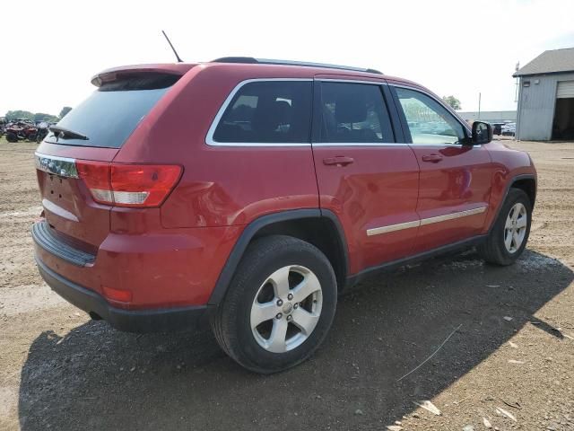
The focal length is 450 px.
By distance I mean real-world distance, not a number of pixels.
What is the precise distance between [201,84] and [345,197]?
1.15 meters

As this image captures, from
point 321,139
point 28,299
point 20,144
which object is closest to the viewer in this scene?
point 321,139

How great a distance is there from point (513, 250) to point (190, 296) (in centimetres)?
373

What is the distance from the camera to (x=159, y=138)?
229 centimetres

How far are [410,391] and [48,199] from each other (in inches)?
98.9

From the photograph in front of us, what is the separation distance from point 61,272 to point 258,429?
4.67ft

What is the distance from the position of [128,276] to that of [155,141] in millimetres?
683

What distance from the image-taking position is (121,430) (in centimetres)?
236

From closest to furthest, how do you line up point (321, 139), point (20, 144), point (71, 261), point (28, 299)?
point (71, 261), point (321, 139), point (28, 299), point (20, 144)

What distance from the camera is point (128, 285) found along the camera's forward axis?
88.1 inches

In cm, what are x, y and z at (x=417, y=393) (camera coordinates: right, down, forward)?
(76, 104, 263)

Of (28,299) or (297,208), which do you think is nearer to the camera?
(297,208)

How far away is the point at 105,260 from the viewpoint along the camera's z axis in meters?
2.27

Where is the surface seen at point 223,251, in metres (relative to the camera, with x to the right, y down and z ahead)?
(-0.34, 0.20, 2.44)

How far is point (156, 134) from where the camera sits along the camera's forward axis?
2.29m

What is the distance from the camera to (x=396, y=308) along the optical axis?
148 inches

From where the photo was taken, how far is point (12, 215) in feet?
23.0

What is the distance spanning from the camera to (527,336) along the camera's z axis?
10.7 ft

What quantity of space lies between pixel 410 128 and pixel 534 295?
188 cm

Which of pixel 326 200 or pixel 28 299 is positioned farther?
pixel 28 299

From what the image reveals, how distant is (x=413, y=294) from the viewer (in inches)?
159

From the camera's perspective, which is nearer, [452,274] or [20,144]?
[452,274]

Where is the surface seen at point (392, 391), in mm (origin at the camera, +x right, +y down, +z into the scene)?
(620, 1032, 2660)
